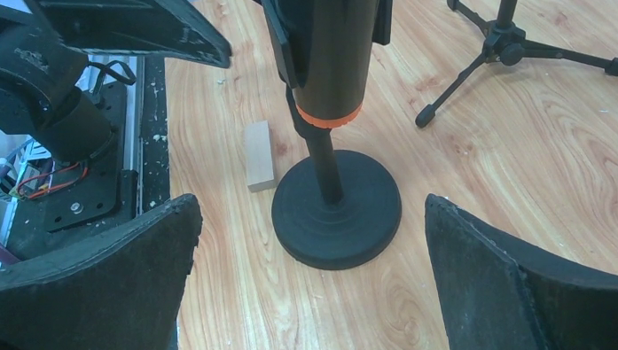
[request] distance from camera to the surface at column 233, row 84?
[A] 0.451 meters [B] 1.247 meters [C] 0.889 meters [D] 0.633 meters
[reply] A
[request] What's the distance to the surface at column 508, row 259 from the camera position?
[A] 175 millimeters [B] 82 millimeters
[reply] B
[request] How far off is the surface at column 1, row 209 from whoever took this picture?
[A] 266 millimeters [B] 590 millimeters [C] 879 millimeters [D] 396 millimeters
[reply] D
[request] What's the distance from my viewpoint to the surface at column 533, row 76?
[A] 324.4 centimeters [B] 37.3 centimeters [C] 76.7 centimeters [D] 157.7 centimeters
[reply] B
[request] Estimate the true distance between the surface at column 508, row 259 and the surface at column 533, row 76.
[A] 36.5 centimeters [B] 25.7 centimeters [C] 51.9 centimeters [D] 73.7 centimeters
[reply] A
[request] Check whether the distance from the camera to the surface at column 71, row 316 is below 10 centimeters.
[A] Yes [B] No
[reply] A
